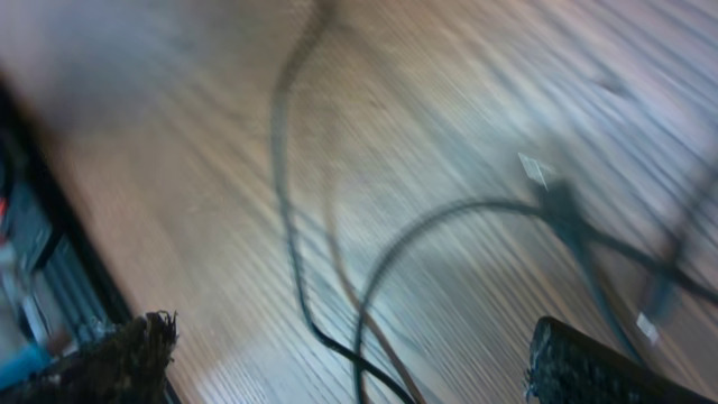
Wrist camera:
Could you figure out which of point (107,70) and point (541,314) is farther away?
point (107,70)
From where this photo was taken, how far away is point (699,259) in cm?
14.4
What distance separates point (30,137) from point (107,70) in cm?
13.6
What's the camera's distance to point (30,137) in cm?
36.3
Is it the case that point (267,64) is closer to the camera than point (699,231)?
no
